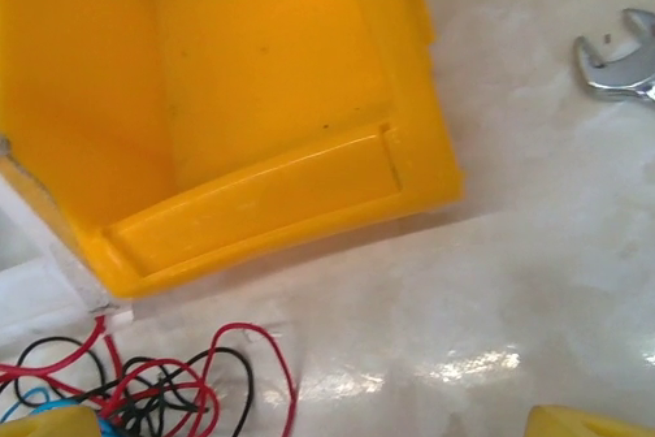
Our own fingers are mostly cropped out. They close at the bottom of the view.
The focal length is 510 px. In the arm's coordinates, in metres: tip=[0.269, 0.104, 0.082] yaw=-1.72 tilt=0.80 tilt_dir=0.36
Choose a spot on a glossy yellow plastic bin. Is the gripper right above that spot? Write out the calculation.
Glossy yellow plastic bin: at (209, 96)
Going straight down, the gripper lands at: (416, 401)
Offset right in the image ≈ -0.078 m
Offset up in the image ≈ 0.118 m
Image right, in the arm's axes = (cos(yaw), sin(yaw)) = (cos(-1.72), sin(-1.72)) = (-0.149, -0.989)
Image up, in the arm's axes = (-sin(yaw), cos(yaw)) = (0.989, -0.149)
Move = offset right × image right + offset up × image up = -0.078 × (-0.149, -0.989) + 0.118 × (0.989, -0.149) = (0.128, 0.060) m
Goal = tip + move = (0.269, 0.104) + (0.128, 0.060) = (0.397, 0.164) m
Length of the move = √(0.128² + 0.060²) = 0.141 m
Lined up (within 0.02 m)? 0.141 ≥ 0.02, so no
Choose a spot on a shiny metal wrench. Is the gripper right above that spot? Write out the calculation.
Shiny metal wrench: at (654, 73)
Going straight down, the gripper lands at: (416, 401)
Offset right in the image ≈ 0.073 m
Offset up in the image ≈ 0.090 m
Image right, in the arm's axes = (cos(yaw), sin(yaw)) = (cos(-1.72), sin(-1.72)) = (-0.149, -0.989)
Image up, in the arm's axes = (-sin(yaw), cos(yaw)) = (0.989, -0.149)
Move = offset right × image right + offset up × image up = 0.073 × (-0.149, -0.989) + 0.090 × (0.989, -0.149) = (0.078, -0.086) m
Goal = tip + move = (0.269, 0.104) + (0.078, -0.086) = (0.347, 0.018) m
Length of the move = √(0.078² + (-0.086)²) = 0.116 m
Lined up (within 0.02 m)? 0.116 ≥ 0.02, so no
